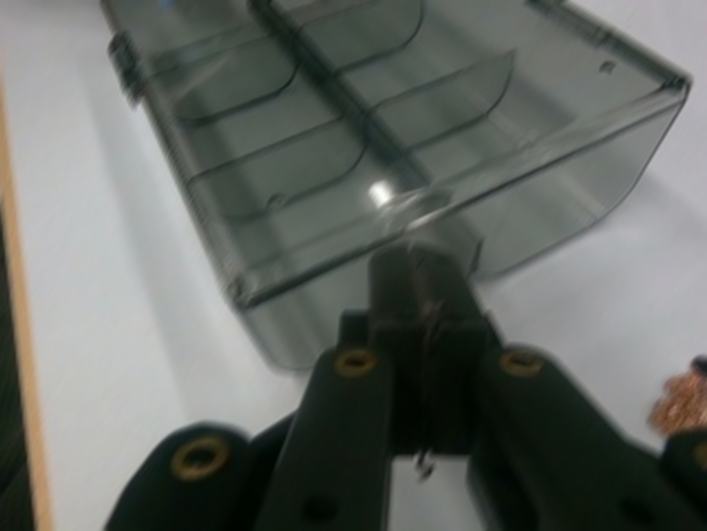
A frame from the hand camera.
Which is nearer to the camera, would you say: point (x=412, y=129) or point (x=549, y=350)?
point (x=549, y=350)

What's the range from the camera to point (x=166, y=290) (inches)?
6.0

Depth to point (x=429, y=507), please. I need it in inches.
4.4

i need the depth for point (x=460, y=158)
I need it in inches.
6.8

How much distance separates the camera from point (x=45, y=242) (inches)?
6.6

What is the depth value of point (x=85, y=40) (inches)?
9.6

